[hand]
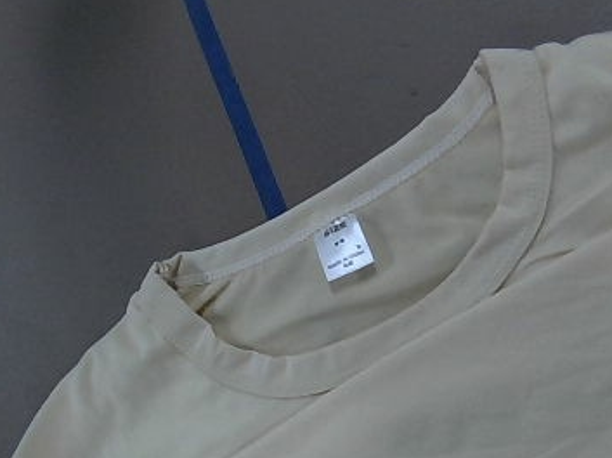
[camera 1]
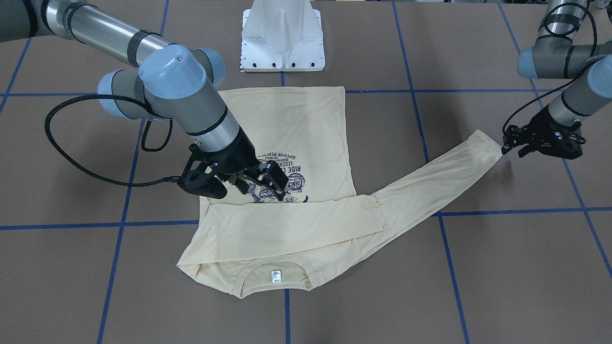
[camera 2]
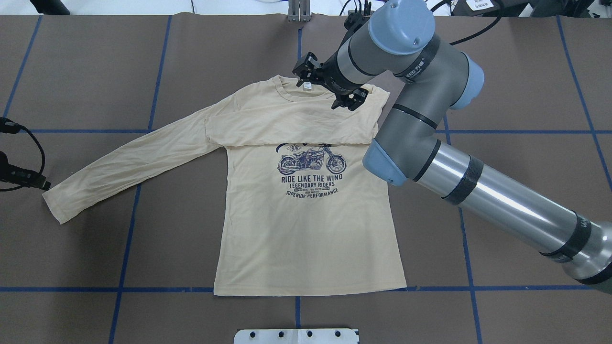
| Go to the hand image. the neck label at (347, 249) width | 2.0 centimetres |
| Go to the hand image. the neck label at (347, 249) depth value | 33.1 centimetres |
